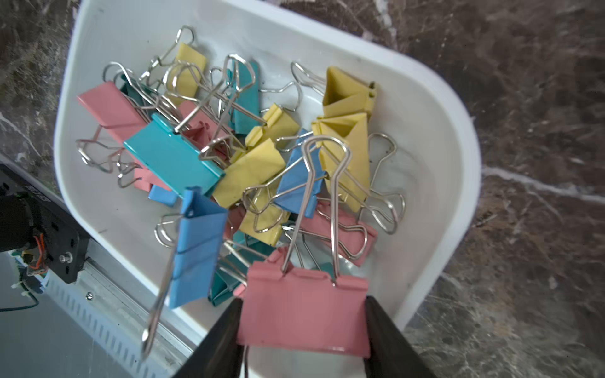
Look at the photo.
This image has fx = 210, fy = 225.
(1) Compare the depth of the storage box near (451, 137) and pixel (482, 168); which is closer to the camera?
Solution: The storage box near (451, 137)
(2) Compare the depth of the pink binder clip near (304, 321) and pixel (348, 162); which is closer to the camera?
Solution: The pink binder clip near (304, 321)
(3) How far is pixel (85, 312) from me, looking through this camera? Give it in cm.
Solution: 26.0 cm
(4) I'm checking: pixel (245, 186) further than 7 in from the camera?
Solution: No
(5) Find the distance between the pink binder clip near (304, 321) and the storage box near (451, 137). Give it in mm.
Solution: 86 mm
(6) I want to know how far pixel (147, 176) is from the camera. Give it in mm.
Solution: 174 mm
